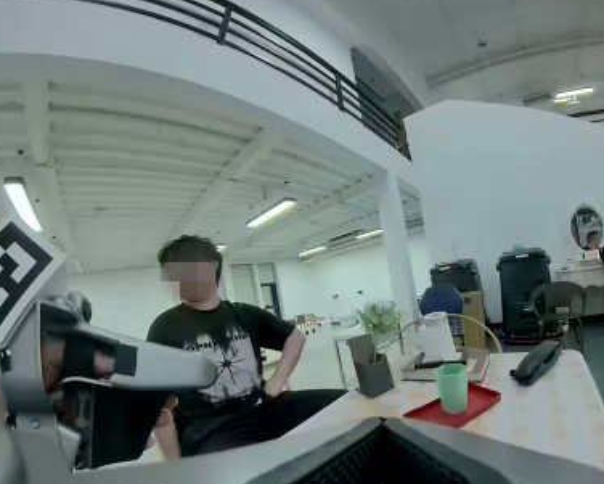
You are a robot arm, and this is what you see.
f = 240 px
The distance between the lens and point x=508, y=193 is 240.7 cm.
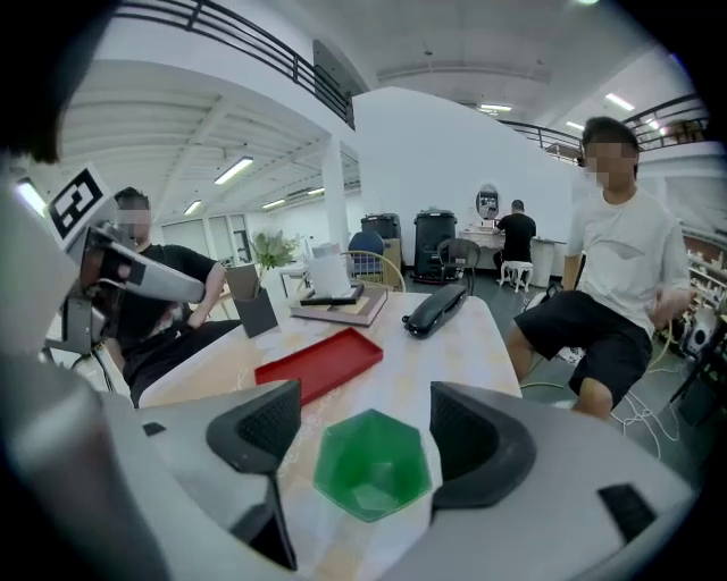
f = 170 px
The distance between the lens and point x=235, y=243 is 418.5 cm.
